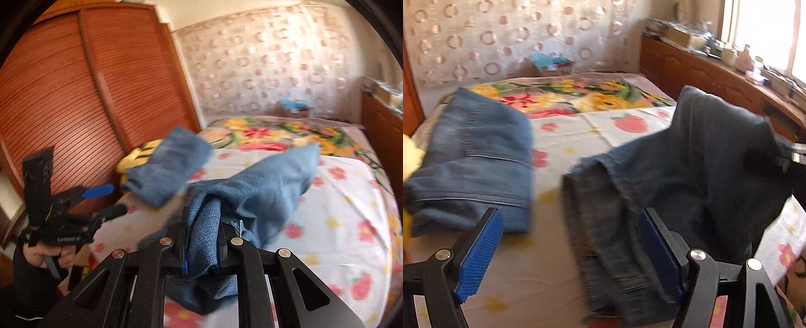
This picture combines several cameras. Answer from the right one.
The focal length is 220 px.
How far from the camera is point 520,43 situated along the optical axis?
1625 millimetres

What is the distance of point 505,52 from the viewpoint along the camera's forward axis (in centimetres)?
161.5

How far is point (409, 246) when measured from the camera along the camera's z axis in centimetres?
17.5

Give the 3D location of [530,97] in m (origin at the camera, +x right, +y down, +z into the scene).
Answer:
(-0.409, -0.376, 1.117)

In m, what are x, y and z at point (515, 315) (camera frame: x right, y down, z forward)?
(-0.077, 0.146, 0.155)

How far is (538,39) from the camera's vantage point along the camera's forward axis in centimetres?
167.3

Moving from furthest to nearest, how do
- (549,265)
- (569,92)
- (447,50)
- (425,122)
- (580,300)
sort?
(447,50), (569,92), (425,122), (549,265), (580,300)

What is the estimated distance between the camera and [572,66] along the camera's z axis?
1.936 m

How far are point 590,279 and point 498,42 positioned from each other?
2.013 m

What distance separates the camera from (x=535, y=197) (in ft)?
0.887

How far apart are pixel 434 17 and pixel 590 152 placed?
2028 millimetres

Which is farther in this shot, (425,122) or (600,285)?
(425,122)

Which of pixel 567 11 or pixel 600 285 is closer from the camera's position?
pixel 600 285

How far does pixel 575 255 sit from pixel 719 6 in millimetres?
2193

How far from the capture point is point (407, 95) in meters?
0.715

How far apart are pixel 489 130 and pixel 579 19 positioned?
189.6cm

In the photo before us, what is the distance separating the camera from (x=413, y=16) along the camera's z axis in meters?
0.967

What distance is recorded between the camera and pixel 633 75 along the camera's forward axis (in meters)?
1.564

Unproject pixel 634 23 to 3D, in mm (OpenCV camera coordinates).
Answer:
(364, -1428, 1861)

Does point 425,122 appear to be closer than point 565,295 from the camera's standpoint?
No

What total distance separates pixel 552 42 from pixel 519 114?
5.808 feet

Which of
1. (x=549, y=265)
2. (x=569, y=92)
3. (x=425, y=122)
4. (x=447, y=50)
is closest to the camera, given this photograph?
(x=549, y=265)

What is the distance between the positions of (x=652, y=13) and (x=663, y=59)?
1.970 ft
